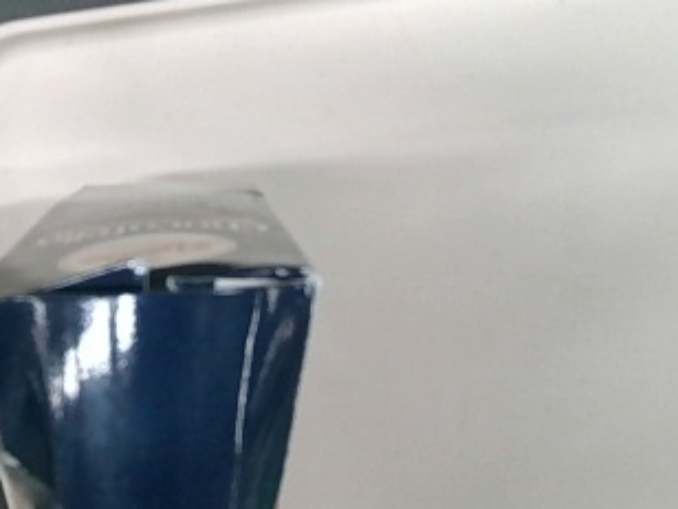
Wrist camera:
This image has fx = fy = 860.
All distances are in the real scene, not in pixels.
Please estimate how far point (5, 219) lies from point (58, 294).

5.2 in

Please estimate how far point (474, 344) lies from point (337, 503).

2.5 in

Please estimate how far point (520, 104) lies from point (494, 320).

2.4 in

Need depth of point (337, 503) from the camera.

10.1 in

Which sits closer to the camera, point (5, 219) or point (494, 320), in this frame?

Point (5, 219)

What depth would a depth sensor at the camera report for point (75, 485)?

3.6 in

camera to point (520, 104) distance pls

9.4 in

